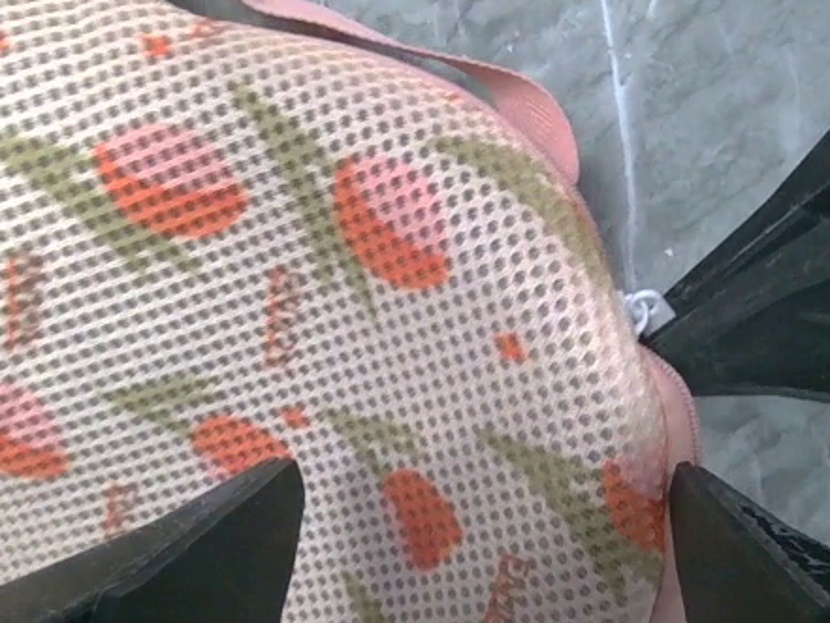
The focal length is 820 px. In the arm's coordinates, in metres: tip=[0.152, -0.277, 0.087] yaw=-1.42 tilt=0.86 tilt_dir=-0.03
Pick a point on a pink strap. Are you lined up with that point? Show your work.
Pink strap: pixel (522, 100)
Spot straight below the gripper: (476, 471)
Error right in the image: about 0.014 m
Error up in the image: about 0.081 m
Image right, in the arm's axes = (cos(yaw), sin(yaw)) = (cos(-1.42), sin(-1.42)) = (0.150, -0.989)
Image up, in the arm's axes = (-sin(yaw), cos(yaw)) = (0.989, 0.150)
Move = error right * image right + error up * image up = 0.014 * (0.150, -0.989) + 0.081 * (0.989, 0.150) = (0.082, -0.002) m
Target = tip + move = (0.152, -0.277) + (0.082, -0.002) = (0.234, -0.279) m
Length of the move = sqrt(0.082^2 + (-0.002)^2) = 0.082 m
Lined up (within 0.02 m)? 0.082 >= 0.02, so no
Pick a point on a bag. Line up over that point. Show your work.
Bag: pixel (151, 247)
Spot straight below the gripper: (476, 471)
Error right in the image: about -0.063 m
Error up in the image: about 0.043 m
Image right, in the arm's axes = (cos(yaw), sin(yaw)) = (cos(-1.42), sin(-1.42)) = (0.150, -0.989)
Image up, in the arm's axes = (-sin(yaw), cos(yaw)) = (0.989, 0.150)
Move = error right * image right + error up * image up = -0.063 * (0.150, -0.989) + 0.043 * (0.989, 0.150) = (0.033, 0.069) m
Target = tip + move = (0.152, -0.277) + (0.033, 0.069) = (0.185, -0.208) m
Length of the move = sqrt(0.033^2 + 0.069^2) = 0.076 m
Lined up before the move (within 0.02 m)? 0.076 >= 0.02, so no
